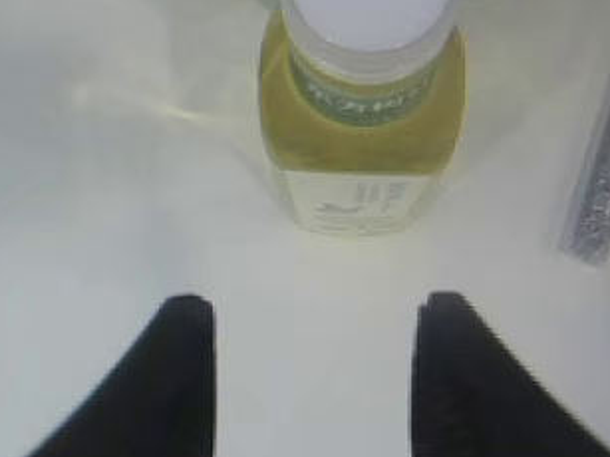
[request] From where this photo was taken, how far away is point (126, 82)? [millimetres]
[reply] I'd say 419 millimetres.
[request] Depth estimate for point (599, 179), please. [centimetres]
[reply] It's roughly 40.3 centimetres from the lens.
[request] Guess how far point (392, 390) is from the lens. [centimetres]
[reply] Looks like 39.7 centimetres.
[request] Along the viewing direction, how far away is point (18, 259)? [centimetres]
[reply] Looks like 40.9 centimetres.
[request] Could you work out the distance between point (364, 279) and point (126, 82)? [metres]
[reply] My estimate is 0.133 metres.
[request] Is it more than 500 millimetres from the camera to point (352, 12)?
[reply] no
